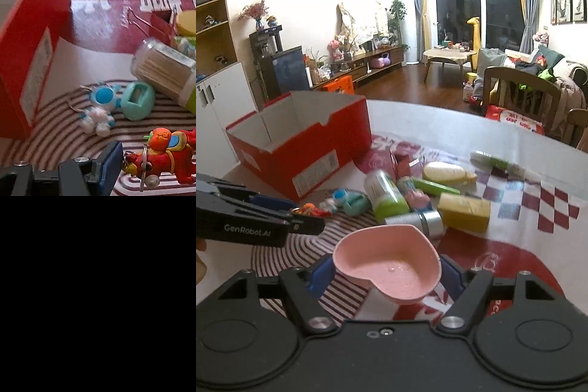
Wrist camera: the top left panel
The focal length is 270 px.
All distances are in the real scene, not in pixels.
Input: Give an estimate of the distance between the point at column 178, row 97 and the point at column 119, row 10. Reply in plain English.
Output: Measured in 3D, the distance from the point at column 178, row 97 to the point at column 119, row 10 is 168 mm.
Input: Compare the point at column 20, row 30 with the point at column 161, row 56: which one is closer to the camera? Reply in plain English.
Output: Looking at the point at column 20, row 30 and the point at column 161, row 56, what sits nearer the lens is the point at column 20, row 30.
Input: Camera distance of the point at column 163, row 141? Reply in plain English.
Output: Looking through the camera, the point at column 163, row 141 is about 151 mm away.
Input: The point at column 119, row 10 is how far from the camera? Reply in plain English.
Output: From the lens, the point at column 119, row 10 is about 353 mm away.
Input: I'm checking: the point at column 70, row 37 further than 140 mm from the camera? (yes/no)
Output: yes
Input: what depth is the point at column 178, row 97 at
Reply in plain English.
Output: In this image, the depth of the point at column 178, row 97 is roughly 240 mm.
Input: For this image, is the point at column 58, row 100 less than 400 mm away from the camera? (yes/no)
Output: yes
